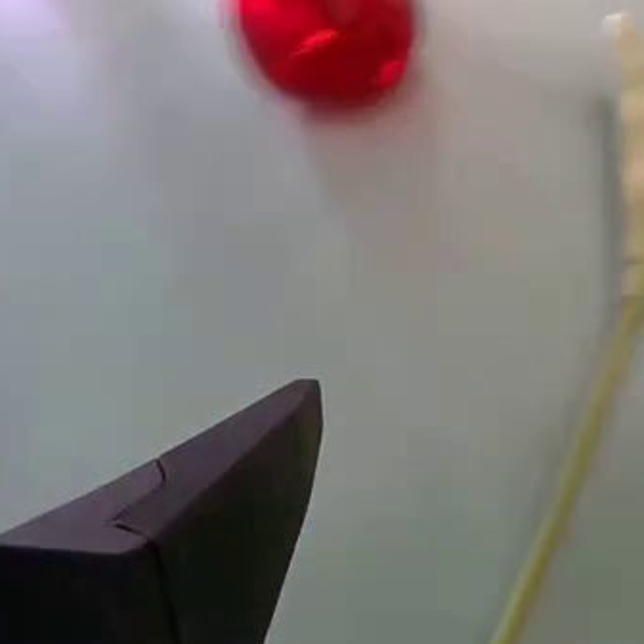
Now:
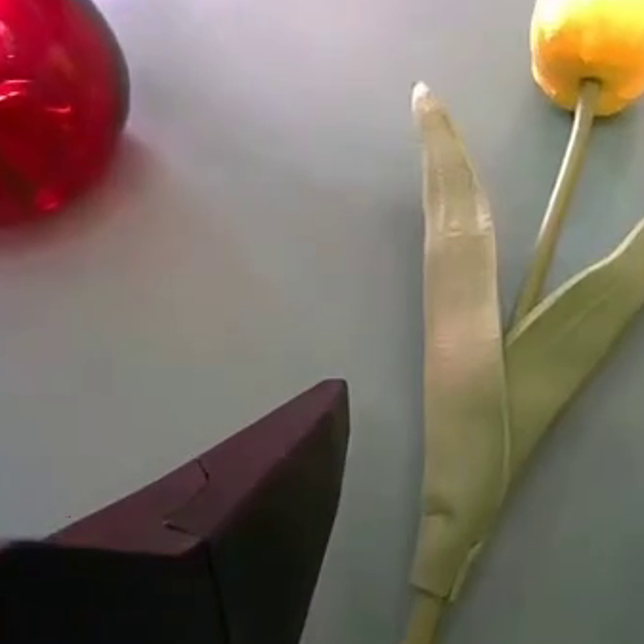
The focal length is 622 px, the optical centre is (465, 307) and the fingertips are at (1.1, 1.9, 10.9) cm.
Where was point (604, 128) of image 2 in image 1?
out of view
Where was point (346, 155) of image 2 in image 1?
[553, 63]
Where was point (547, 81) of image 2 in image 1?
out of view
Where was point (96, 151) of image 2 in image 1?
[396, 70]
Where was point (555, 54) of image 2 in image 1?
out of view
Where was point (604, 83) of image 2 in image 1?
out of view
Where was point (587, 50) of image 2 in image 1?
out of view
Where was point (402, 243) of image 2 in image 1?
[591, 127]
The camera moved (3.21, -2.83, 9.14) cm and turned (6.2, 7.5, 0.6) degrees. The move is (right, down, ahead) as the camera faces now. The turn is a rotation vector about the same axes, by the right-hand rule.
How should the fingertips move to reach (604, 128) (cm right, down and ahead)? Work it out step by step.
Match in image 1: out of view, so can't triangulate
Depth by eye ~ 17.1 cm
Right of the camera = (x - centre x) * depth / focal length = (604 - 465) * 17.1 / 622 = 3.8 cm
Down from the camera = (y - centre y) * depth / focal length = (128 - 307) * 17.1 / 622 = -4.9 cm
Offset = (right, down, depth) - fingertips = (3.8, -4.9, 17.1) - (1.1, 1.9, 10.9) = (2.7, -6.8, 6.2) cm
Is that point where the fingertips would close? no
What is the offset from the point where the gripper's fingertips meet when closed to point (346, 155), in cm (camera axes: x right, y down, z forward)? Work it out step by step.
Match in image 1: (553, 63)
Lens distortion: small
Corrected for the turn = (553, 63) rotated by (-6.2, -7.5, -0.6) degrees = (467, 139)
Parallax in x = 467 - 346 = 121 px
Pixels from centre = 467 - 465 = 2 px
Depth = (focal length * move right - pixels from centre * move ahead) / parallax = (622 * 3.21 - 2 * 9.14) / 121 = (1996.62 - 18.28) / 121 = 1978.34 / 121 = 16.3 cm
Right of the camera = (x - centre x) * depth / focal length = (346 - 465) * 16.3 / 622 = -3.1 cm
Down from the camera = (y - centre y) * depth / focal length = (155 - 307) * 16.3 / 622 = -4.0 cm
Offset = (right, down, depth) - fingertips = (-3.1, -4.0, 16.3) - (1.1, 1.9, 10.9) = (-4.2, -5.9, 5.4) cm
Is that point where the fingertips would close? no
